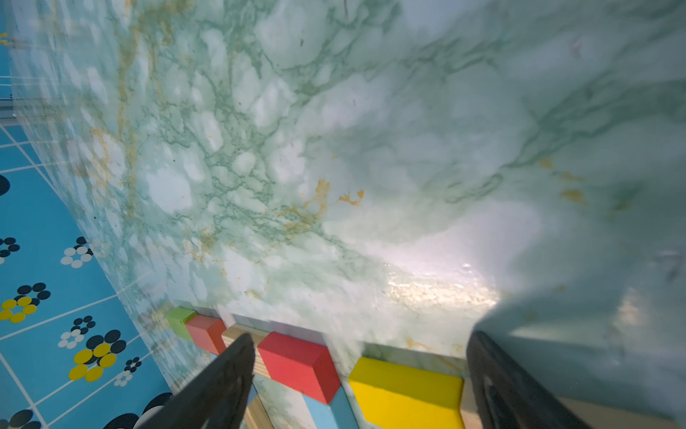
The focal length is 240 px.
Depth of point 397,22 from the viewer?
2.9 inches
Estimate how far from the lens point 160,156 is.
7.4 inches
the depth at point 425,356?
4.4 inches
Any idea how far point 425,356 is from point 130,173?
11.8 inches
